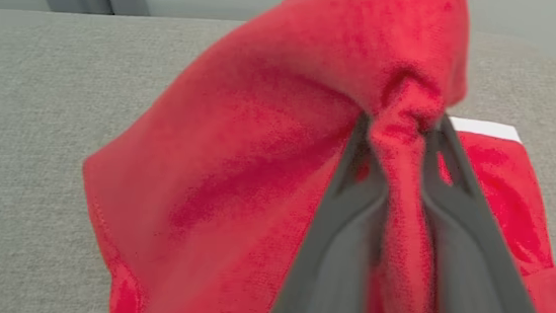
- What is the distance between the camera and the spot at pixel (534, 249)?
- About 9.3 inches.
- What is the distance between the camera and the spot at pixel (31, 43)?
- About 14.3 inches.
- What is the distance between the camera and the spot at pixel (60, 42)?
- About 14.4 inches.
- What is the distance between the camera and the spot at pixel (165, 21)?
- About 15.3 inches.
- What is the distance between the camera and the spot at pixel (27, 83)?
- About 13.2 inches.
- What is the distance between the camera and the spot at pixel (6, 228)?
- About 10.9 inches.
